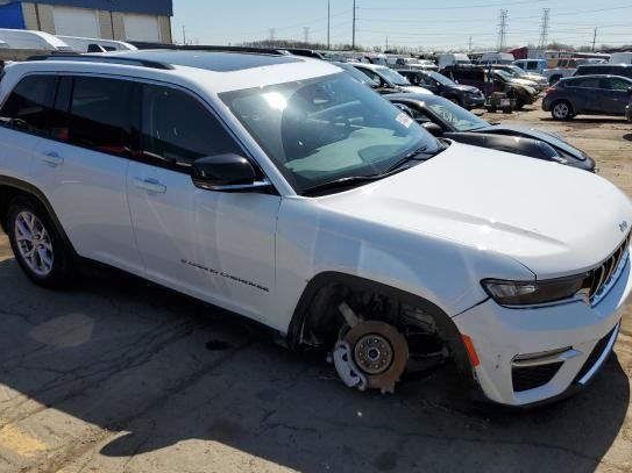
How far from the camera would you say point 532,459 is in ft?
9.00

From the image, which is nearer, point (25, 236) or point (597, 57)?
point (25, 236)

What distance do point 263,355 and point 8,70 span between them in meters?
3.07

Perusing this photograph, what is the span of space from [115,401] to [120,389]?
121 millimetres

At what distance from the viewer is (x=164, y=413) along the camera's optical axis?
3.13 metres

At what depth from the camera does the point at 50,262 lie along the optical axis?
454 centimetres

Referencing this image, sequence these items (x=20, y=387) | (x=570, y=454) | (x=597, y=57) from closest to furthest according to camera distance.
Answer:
1. (x=570, y=454)
2. (x=20, y=387)
3. (x=597, y=57)

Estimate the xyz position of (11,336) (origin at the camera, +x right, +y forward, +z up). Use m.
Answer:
(-2.08, 3.97, -0.68)

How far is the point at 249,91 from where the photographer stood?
11.3ft

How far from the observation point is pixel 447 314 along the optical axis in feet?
8.66

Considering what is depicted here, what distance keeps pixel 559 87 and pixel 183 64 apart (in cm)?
1863

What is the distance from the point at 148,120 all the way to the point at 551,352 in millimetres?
2670

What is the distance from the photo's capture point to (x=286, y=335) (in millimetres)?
3228

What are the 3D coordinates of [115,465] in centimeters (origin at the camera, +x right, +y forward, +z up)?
(-94, 273, -107)

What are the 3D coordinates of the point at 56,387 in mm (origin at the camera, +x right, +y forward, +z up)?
(-1500, 3370, -874)

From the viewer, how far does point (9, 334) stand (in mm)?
4004

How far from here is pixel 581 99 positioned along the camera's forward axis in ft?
63.5

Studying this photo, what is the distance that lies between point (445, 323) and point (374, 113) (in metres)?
1.84

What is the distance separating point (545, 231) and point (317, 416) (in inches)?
58.5

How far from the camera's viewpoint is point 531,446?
9.29 ft

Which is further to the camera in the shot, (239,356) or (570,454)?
(239,356)

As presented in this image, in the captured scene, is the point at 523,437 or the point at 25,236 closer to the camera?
the point at 523,437

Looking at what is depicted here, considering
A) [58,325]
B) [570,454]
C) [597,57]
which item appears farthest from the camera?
[597,57]
